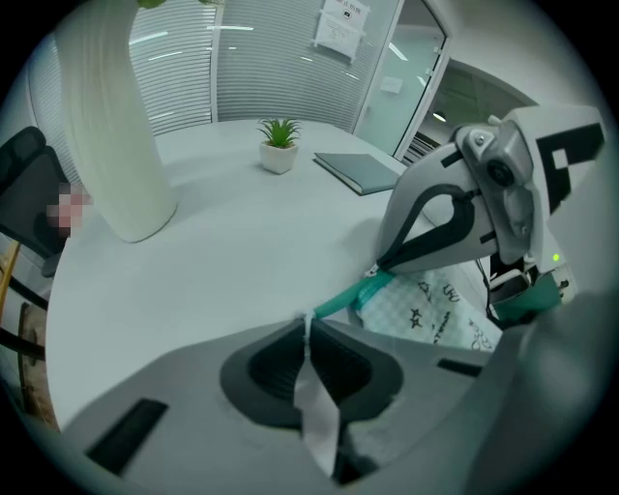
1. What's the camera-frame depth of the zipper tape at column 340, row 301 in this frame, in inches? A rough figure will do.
approximately 5 in
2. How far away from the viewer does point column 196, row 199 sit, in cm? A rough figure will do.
approximately 16 cm
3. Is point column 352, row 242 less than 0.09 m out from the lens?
no
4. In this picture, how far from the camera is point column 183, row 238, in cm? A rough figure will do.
approximately 13 cm
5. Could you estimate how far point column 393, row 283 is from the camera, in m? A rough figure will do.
approximately 0.12 m
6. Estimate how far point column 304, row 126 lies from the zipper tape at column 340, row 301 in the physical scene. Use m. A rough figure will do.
approximately 0.73 m
